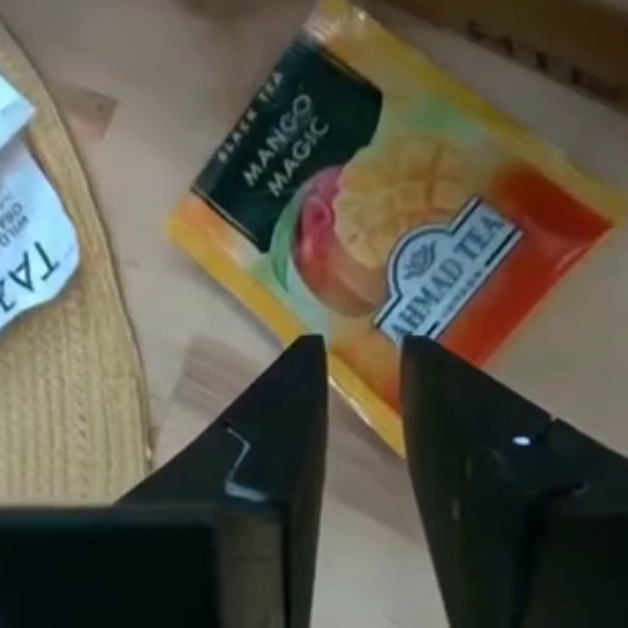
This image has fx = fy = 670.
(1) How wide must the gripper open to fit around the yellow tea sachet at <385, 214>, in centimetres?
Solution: 7.6 centimetres
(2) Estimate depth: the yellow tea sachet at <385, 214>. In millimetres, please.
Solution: 137 millimetres
